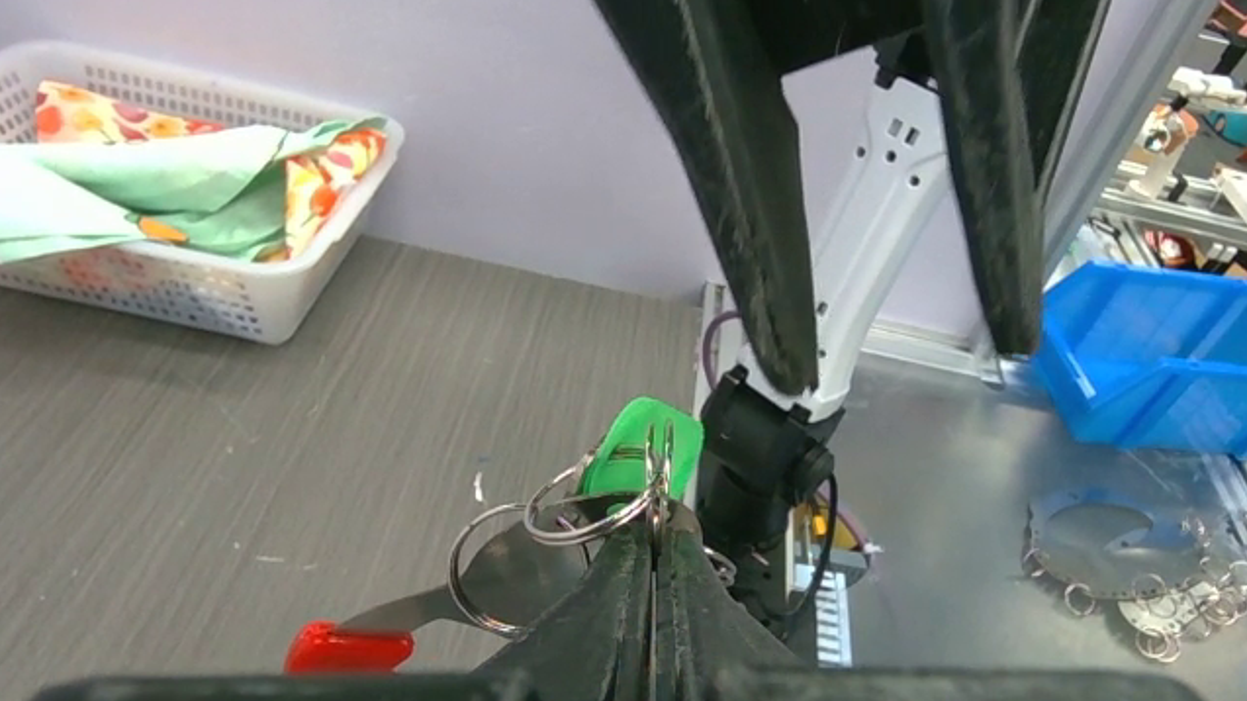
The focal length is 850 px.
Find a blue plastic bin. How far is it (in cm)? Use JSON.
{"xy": [1179, 363], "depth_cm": 73.1}
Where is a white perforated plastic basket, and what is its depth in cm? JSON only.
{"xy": [177, 284], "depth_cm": 62.7}
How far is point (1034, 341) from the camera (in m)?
0.117
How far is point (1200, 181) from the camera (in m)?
1.238
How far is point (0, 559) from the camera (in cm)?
51.5
